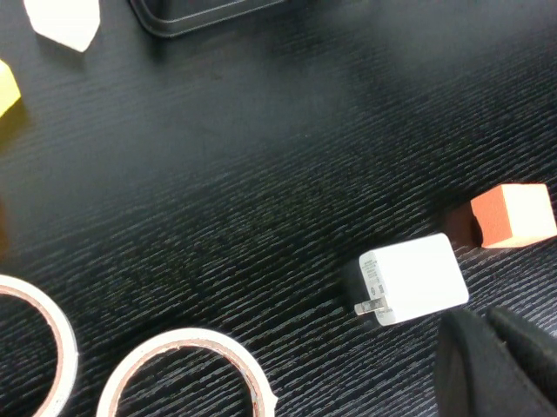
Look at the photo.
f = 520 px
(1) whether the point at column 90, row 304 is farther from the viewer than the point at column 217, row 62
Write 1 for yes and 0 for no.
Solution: 0
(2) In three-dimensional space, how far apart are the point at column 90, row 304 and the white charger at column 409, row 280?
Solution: 190 mm
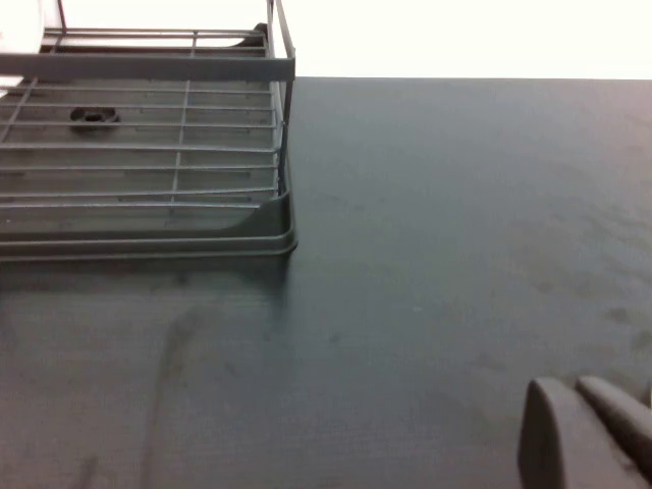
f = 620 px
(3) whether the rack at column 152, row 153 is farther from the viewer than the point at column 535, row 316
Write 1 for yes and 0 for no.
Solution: 1
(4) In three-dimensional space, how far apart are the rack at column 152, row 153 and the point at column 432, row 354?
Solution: 268 mm
